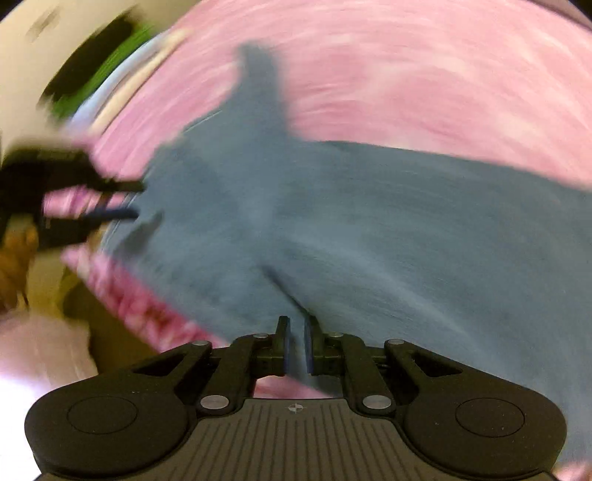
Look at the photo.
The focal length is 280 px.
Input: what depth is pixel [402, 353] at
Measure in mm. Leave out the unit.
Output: 80
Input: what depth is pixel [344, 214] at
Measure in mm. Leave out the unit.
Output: 188
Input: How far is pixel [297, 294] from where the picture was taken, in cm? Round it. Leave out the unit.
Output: 18
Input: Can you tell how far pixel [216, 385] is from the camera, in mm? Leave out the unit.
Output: 64
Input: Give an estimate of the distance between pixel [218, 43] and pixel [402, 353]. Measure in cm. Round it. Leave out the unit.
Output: 52
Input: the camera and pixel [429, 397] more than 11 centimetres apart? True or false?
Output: false
